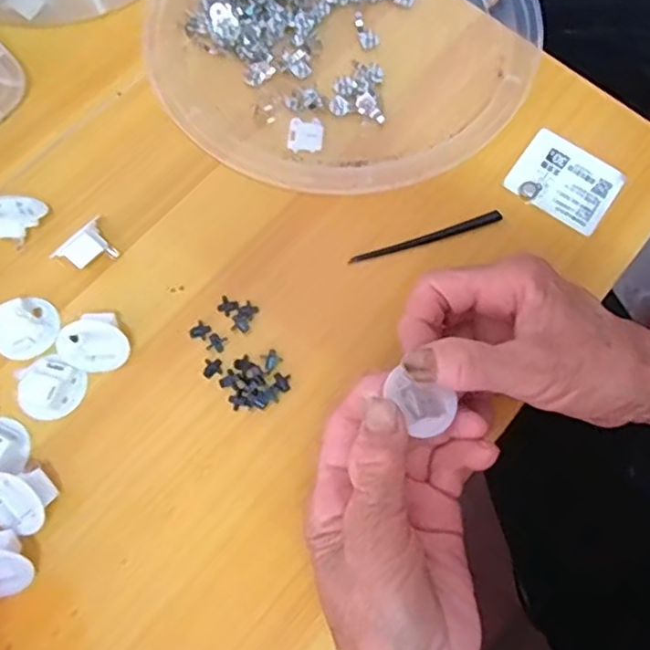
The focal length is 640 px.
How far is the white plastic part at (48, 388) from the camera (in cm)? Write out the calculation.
Edges: (16, 387), (88, 387)
Real size parallel to the image plane ≈ 3.5 cm
Size in the image = 88 − 16 = 72 px
Distance from the camera = focal length × real size ÷ size in the image = 640 × 3.5 ÷ 72 = 31.1 cm
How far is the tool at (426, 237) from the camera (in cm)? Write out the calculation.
Edges: (350, 263), (502, 215)
Real size parallel to the image plane ≈ 8.9 cm
Size in the image = √((502 − 350)² + (263 − 215)²) = 159 px
Distance from the camera = focal length × real size ÷ size in the image = 640 × 8.9 ÷ 159 = 35.8 cm
